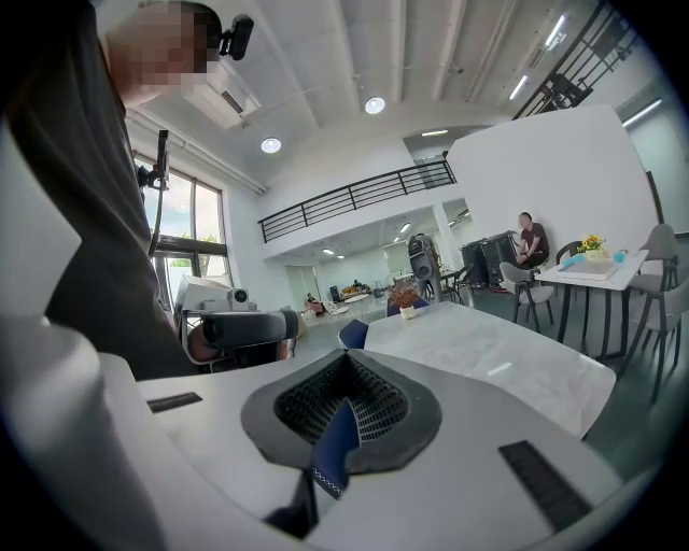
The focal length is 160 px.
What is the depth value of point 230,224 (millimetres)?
It's about 3547 millimetres away.
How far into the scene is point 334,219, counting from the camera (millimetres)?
Approximately 4311 millimetres.
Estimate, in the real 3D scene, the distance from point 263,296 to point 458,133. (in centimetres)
roughly 858.7 centimetres
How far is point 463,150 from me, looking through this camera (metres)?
Depth: 2.912 metres.
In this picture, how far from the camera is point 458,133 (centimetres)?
It's roughly 421.9 centimetres from the lens.
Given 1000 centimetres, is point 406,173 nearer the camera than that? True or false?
true
